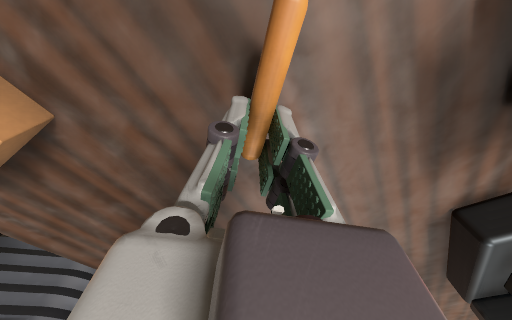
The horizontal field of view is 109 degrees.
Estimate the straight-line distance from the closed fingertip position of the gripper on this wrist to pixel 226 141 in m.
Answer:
0.052

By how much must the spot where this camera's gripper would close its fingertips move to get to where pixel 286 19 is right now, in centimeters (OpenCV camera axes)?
(1.6, -5.8, -4.3)

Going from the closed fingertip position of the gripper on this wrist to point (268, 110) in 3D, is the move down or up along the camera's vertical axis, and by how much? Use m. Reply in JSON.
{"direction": "up", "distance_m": 0.020}

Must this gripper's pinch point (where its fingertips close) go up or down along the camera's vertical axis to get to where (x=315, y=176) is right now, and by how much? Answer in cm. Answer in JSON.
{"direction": "down", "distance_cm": 2.0}

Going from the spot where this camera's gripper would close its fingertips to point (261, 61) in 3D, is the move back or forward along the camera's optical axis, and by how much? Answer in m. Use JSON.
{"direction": "back", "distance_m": 0.027}

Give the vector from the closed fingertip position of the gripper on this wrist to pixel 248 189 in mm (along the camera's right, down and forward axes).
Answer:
(-9, 53, 116)

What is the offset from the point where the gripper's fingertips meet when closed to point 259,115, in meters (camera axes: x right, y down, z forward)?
(0.003, -0.017, -0.012)

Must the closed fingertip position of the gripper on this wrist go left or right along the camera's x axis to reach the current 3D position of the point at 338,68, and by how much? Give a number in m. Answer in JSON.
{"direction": "right", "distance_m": 0.074}

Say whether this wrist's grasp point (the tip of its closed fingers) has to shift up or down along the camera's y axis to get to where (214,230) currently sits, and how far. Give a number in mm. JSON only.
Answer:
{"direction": "down", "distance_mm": 33}

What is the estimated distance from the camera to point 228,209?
0.906 ft

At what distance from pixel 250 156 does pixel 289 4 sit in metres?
0.093

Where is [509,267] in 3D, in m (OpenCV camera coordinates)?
(0.388, 0.165, 0.283)

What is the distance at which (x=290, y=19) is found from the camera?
0.304ft

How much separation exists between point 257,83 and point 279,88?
14 millimetres

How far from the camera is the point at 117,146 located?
0.206 meters

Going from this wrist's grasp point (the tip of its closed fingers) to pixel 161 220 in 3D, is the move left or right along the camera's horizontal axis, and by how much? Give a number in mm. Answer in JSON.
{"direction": "left", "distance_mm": 24}

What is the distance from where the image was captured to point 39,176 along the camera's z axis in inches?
9.00

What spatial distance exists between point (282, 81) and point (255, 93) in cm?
1.8

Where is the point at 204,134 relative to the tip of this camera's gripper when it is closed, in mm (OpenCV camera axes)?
(-55, -15, 64)

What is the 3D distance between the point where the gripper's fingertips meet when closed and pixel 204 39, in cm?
9.4
